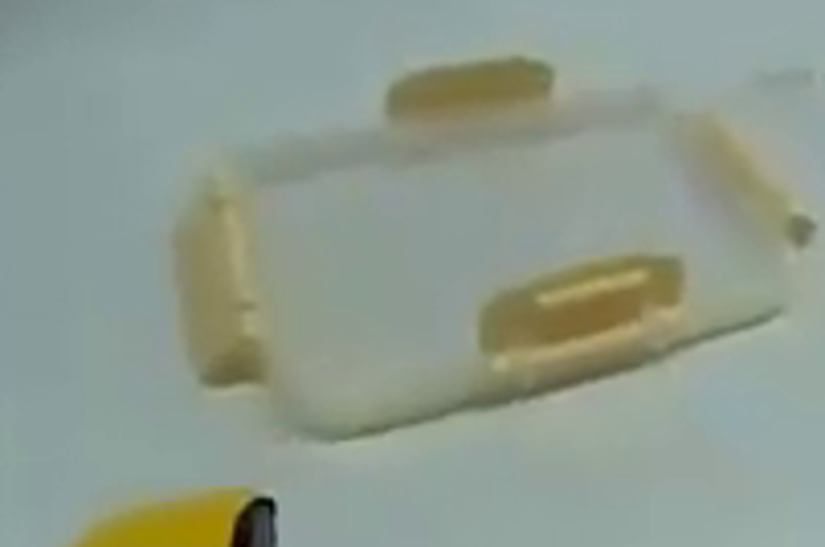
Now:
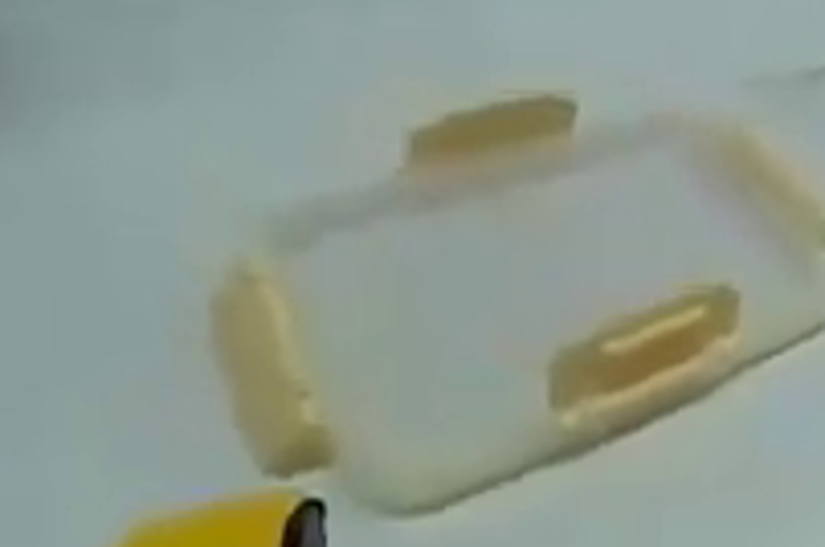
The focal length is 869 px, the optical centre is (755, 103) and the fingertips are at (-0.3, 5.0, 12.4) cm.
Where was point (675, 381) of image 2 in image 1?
[613, 345]
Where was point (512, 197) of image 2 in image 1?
[486, 159]
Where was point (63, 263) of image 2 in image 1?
[46, 171]
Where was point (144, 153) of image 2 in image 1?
[139, 81]
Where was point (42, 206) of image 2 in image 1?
[35, 119]
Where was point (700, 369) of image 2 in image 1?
[640, 336]
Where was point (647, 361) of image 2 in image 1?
[580, 318]
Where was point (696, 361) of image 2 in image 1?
[635, 327]
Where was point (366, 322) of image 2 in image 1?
[321, 255]
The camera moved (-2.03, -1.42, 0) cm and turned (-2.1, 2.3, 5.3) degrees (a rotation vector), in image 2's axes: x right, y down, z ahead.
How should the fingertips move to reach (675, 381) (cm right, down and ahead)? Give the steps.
Same point in image 1: (613, 345)
Lens distortion: small
Without the rotation = (613, 345) rotated by (2.1, -2.3, -5.3) degrees = (600, 326)
Parallax in x = 600 - 675 = -75 px
Pixels from centre = 600 - 755 = -155 px
Depth = (focal length · move right - pixels from centre · move ahead) / parallax = (869 · (-2.03) - (-155) · 0) / (-75) = (-1764.07 - 0) / (-75) = -1764.07 / (-75) = 23.5 cm
Right of the camera ≈ -2.2 cm
Down from the camera ≈ 7.8 cm
Offset = (right, down, depth) - fingertips = (-2.2, 7.8, 23.5) - (-0.3, 5.0, 12.4) = (-1.9, 2.8, 11.1) cm
Between the fingers? no
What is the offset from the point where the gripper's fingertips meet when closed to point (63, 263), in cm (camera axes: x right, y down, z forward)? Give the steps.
Same point in image 1: (46, 171)
Lens distortion: too large to triangulate
Estimated depth ≈ 20.7 cm
Right of the camera ≈ -22.0 cm
Down from the camera ≈ 5.1 cm
Offset = (right, down, depth) - fingertips = (-22.0, 5.1, 20.7) - (-0.3, 5.0, 12.4) = (-21.7, 0.1, 8.3) cm
Between the fingers? no
